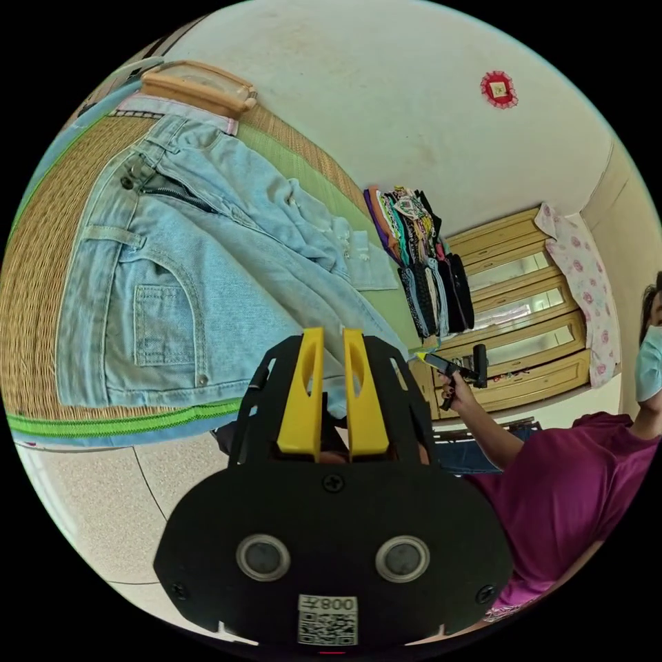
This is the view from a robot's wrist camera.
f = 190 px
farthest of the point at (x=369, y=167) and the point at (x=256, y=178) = The point at (x=369, y=167).
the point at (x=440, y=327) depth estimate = 126 cm.
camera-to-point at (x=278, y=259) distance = 38 cm.
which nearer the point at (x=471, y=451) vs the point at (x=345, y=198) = The point at (x=345, y=198).
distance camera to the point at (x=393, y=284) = 112 cm.
